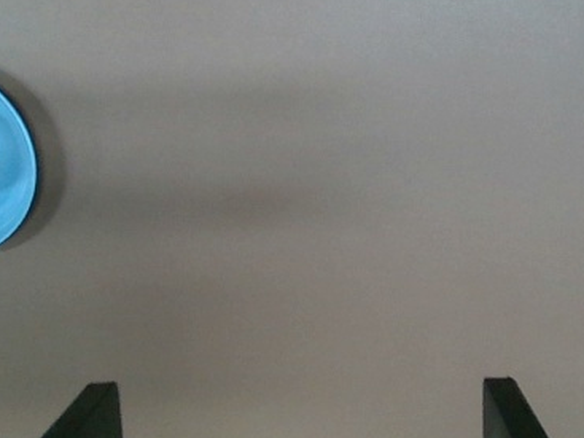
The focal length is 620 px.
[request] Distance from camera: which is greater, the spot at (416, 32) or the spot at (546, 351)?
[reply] The spot at (546, 351)
